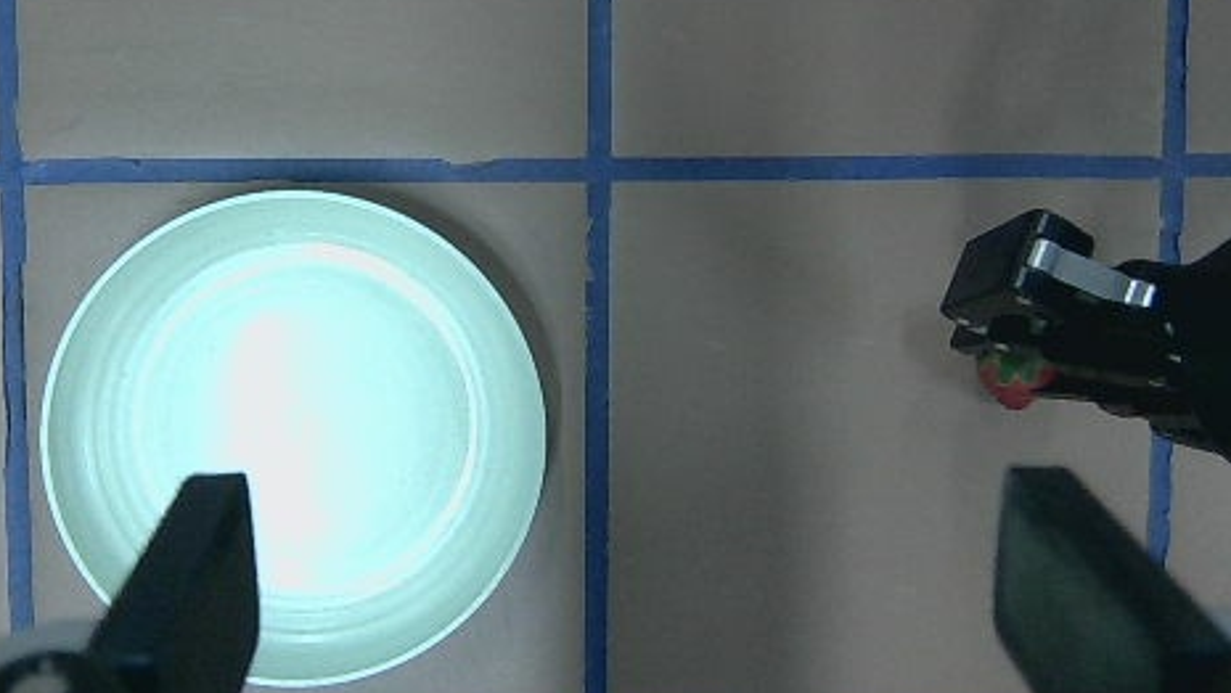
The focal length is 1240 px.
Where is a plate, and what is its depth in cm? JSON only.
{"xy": [297, 339], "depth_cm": 50.1}
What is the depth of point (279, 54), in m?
0.501
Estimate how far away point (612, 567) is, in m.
0.520
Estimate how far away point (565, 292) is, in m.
0.510
